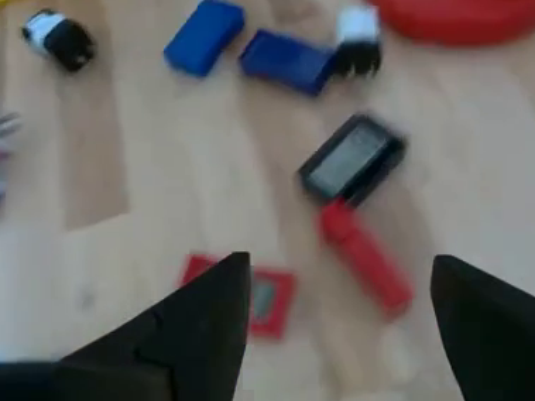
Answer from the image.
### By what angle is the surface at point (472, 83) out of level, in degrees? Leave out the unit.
0

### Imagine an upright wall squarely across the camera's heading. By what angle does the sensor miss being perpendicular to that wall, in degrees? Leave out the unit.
29

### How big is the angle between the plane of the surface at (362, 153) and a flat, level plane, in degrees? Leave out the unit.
3

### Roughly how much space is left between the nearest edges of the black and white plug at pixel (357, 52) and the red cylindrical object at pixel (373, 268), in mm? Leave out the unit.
111

